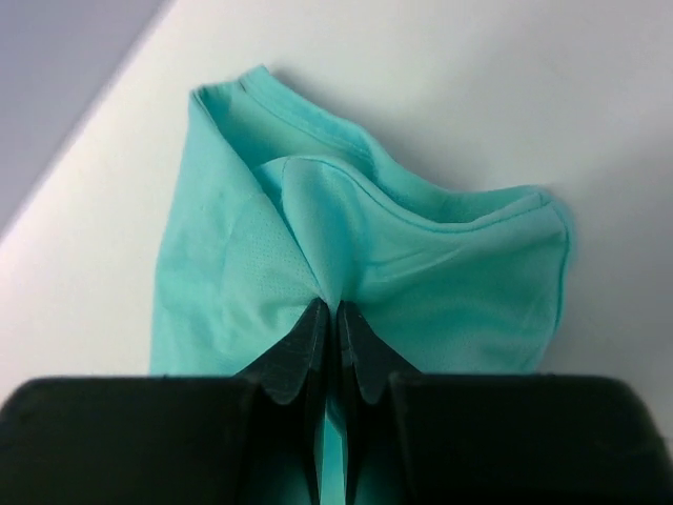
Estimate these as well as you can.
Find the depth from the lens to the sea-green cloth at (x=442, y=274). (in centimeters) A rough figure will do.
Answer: 14
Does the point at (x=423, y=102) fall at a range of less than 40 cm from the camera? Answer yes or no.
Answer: yes
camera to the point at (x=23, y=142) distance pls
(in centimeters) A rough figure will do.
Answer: 28
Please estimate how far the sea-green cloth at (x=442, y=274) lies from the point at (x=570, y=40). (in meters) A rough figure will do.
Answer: 0.10
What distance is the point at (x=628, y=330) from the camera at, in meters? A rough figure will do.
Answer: 0.14
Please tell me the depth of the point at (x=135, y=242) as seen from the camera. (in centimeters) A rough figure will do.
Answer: 26
